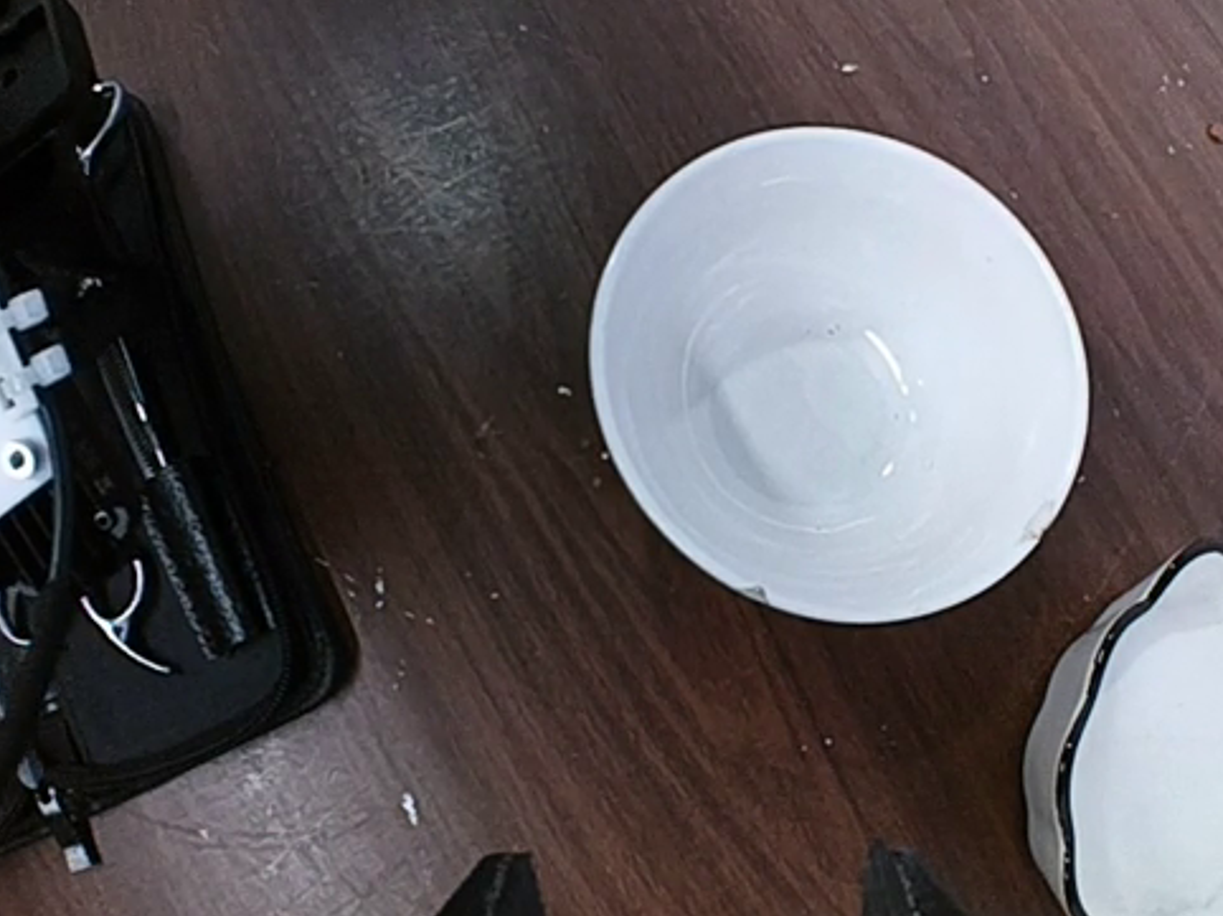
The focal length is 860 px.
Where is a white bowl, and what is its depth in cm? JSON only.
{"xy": [841, 361], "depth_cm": 24.3}
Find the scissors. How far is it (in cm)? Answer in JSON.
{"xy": [120, 622], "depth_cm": 20.1}
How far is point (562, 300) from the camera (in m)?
0.248
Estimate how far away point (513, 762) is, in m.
0.217
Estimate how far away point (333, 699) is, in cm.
21.5
